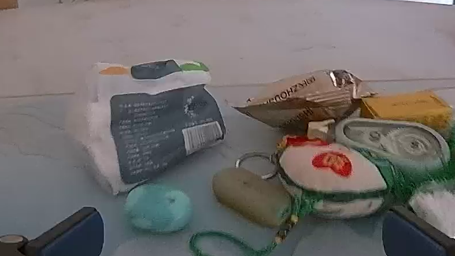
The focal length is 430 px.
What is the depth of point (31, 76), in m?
0.424
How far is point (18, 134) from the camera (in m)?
0.329
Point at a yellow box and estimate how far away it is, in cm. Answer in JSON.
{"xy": [423, 107], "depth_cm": 32.1}
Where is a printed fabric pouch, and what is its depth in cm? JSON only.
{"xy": [137, 120], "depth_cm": 27.9}
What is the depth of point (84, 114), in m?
0.260
